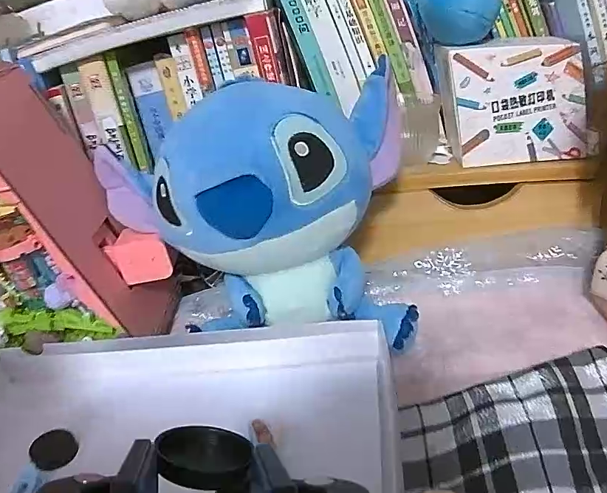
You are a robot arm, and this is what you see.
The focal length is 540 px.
The camera depth at the white tray at (328, 370) is 13.6 inches.
The black round cap at (202, 456) appears at a camera distance of 4.9 inches.
The vector from the black round cap at (202, 456) to the white tray at (328, 370) has a length of 8.9 inches.
The distance between the lens and the point at (495, 309) is 15.1 inches.
From where the picture was taken, the point at (537, 312) is about 14.8 inches away.
The camera's distance to the point at (169, 290) is greater than its distance to the point at (194, 392) by 3.9 inches.
Between the point at (516, 488) and the point at (30, 195), the nearer to the camera turns out to be the point at (516, 488).
The point at (591, 17) has a depth from the camera of 14.8 inches.
